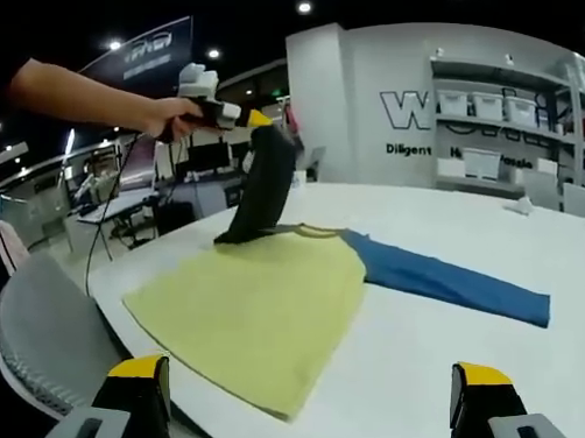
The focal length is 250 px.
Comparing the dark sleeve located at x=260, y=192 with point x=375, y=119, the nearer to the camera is the dark sleeve located at x=260, y=192.
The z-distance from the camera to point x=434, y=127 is 174cm.
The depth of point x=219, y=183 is 237cm.
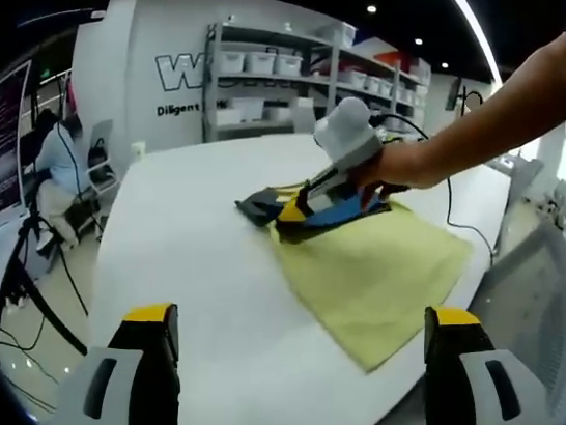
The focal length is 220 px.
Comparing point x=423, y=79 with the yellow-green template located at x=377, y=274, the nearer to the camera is the yellow-green template located at x=377, y=274.
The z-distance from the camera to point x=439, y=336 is 7cm.
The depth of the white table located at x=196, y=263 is 30cm.
